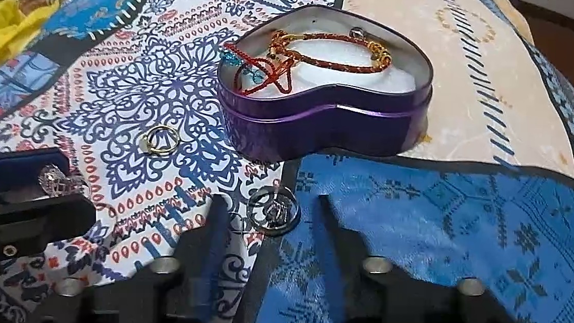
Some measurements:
(1) Quick one: is the pale stone at [158, 140] under 4 cm wide?
Solution: Yes
(2) From the camera's point of view, is the pale stone at [158, 140] or the purple heart-shaped tin at [327, 121] farther away?
Solution: Probably the pale stone.
(3) Could you work out the distance between the pale stone at [158, 140] and the purple heart-shaped tin at [327, 121]? Use cm.
Solution: ~8.7 cm
